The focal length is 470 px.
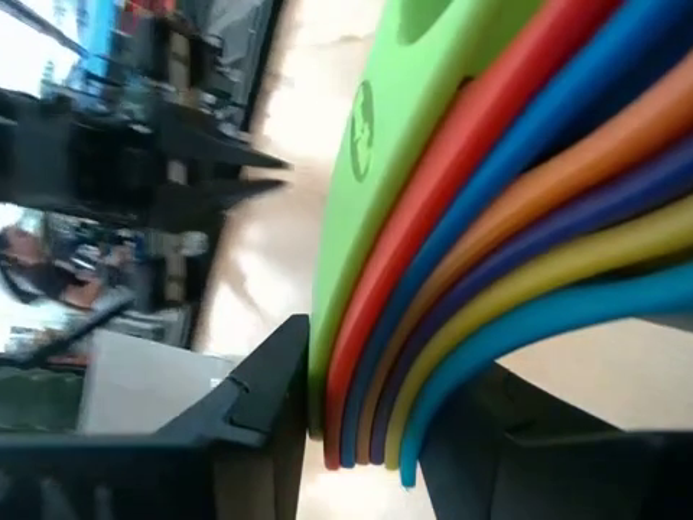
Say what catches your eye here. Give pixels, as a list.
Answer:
- green measuring cup [363, 110]
- nested measuring cups [534, 217]

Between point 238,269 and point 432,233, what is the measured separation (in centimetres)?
52.4

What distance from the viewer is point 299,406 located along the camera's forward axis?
0.078 meters

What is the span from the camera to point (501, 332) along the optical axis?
0.068 meters

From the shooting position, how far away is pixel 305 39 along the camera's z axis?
49.9 cm

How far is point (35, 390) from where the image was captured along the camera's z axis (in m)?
0.401

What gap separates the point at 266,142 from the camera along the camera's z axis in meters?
0.556

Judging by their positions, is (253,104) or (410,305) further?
(253,104)

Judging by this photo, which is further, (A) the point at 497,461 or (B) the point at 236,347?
(B) the point at 236,347

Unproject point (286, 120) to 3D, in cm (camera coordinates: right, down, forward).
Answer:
(-6.5, -15.1, 50.2)

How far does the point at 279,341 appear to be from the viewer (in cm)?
8.5

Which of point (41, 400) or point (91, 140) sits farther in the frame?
point (41, 400)

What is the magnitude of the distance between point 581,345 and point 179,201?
0.226 m

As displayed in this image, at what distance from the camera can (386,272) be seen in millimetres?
68

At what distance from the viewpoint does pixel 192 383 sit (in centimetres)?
44.2

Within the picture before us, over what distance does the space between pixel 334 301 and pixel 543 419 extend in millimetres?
34

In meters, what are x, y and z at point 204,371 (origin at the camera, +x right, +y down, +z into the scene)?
(-0.142, 0.111, 0.457)

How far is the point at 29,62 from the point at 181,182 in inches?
177.91
